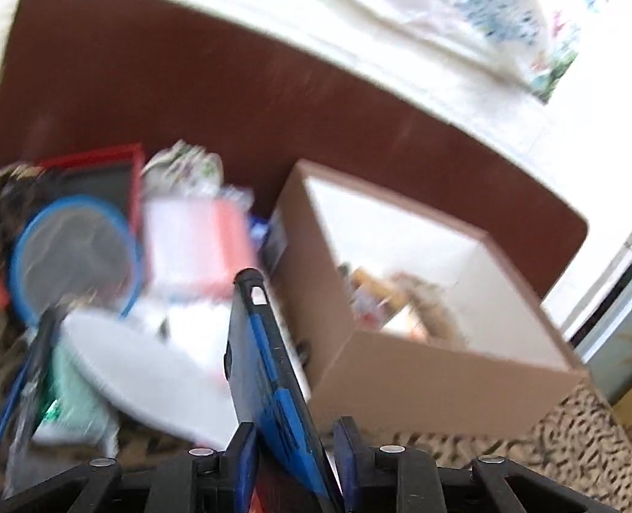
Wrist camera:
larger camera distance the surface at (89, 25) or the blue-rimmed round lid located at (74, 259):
The surface at (89, 25).
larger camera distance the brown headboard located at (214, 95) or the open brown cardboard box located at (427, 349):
The brown headboard.
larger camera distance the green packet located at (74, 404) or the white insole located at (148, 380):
The white insole.
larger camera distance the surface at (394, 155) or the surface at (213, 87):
The surface at (394, 155).
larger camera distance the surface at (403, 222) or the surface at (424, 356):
The surface at (403, 222).
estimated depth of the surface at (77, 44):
376 millimetres.
